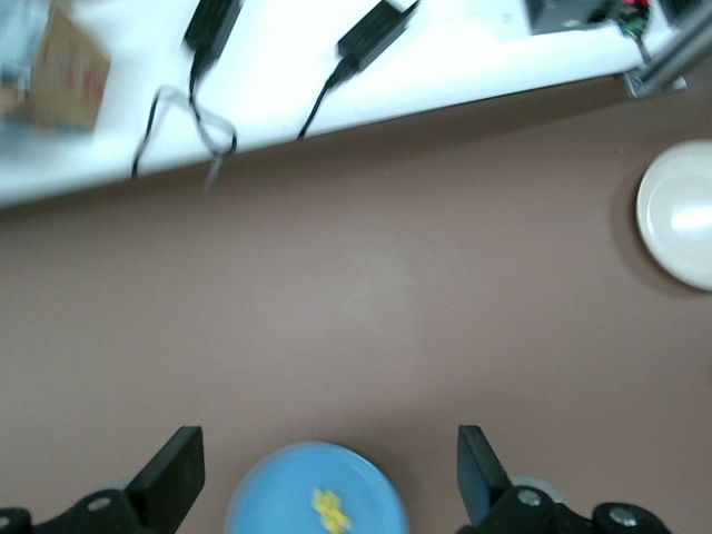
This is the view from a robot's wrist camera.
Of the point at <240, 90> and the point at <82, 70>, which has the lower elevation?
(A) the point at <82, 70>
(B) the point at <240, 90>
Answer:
B
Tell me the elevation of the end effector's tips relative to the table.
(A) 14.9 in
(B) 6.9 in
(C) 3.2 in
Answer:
A
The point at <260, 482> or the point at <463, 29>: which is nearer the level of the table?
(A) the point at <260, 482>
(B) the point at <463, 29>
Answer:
A
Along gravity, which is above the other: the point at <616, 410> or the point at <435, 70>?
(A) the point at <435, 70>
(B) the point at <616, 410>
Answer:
A
